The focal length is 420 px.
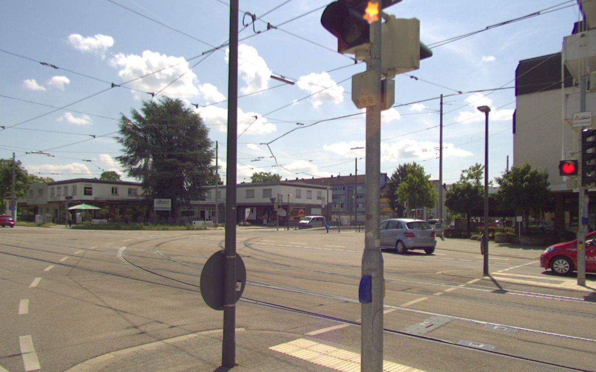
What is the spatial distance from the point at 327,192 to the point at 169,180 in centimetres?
2866

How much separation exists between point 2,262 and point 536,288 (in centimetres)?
1499

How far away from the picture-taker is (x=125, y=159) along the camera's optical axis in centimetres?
6013

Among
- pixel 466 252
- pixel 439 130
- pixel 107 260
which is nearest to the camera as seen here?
pixel 107 260

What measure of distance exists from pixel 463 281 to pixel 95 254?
1341 centimetres

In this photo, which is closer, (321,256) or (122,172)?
(321,256)

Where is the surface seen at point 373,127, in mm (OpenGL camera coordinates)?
(533, 398, -3011)

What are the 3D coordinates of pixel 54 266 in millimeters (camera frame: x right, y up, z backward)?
(-7157, -2307, -12337)

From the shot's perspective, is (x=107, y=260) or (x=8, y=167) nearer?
(x=107, y=260)

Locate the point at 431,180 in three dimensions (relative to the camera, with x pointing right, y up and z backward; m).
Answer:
(14.06, 0.51, -44.45)

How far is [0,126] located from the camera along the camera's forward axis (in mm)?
19590

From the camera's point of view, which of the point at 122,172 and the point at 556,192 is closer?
the point at 556,192

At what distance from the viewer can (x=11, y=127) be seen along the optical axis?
1988cm

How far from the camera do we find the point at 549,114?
28853 mm

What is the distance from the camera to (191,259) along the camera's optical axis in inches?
593

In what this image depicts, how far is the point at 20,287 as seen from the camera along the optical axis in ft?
27.8

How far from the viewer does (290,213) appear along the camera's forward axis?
6961 cm

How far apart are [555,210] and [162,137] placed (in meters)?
49.4

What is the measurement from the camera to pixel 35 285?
28.8ft

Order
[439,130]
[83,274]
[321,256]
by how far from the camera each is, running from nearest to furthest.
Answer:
[83,274], [321,256], [439,130]

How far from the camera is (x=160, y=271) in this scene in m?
11.4

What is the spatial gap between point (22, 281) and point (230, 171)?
7704 mm

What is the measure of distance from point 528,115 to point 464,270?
21.8 metres
